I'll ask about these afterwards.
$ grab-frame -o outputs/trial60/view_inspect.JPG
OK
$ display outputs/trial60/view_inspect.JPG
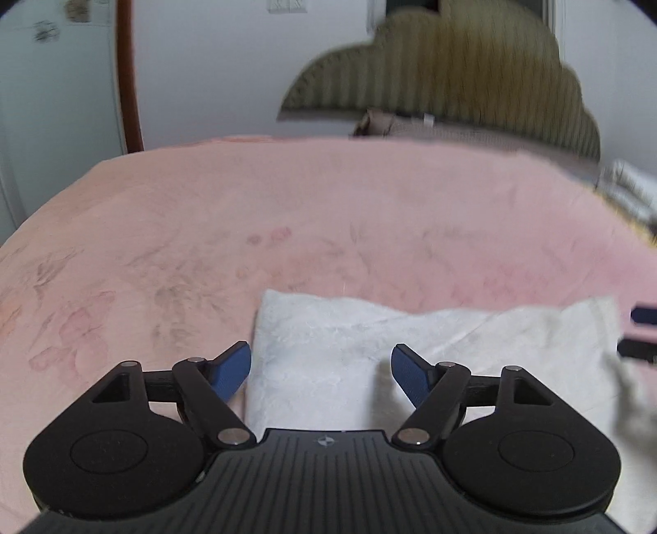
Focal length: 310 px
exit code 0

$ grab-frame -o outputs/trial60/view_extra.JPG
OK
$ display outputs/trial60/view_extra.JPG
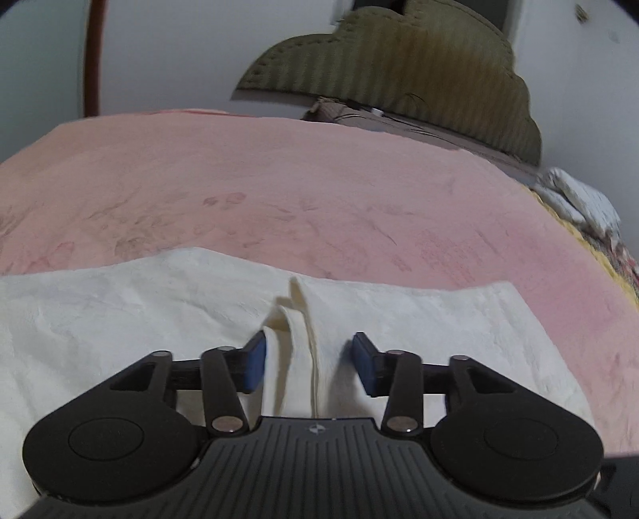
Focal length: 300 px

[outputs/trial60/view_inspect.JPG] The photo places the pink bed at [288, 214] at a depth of 33 centimeters.
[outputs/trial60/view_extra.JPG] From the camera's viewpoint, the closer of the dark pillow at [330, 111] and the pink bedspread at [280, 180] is the pink bedspread.
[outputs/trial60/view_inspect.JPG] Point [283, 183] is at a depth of 39 centimeters.
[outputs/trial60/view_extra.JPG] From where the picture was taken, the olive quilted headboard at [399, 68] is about 122 centimeters away.
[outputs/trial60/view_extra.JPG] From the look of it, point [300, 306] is 18 centimeters from the camera.
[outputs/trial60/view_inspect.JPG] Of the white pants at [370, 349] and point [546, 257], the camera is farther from point [546, 257].
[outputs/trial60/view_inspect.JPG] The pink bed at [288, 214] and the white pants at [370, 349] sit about 20 centimeters from each other.
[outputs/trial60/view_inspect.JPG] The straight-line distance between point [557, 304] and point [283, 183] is 35 centimeters.
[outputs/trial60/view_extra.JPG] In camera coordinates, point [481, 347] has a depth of 19 centimeters.
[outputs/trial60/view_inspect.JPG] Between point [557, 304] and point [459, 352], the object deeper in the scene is point [557, 304].
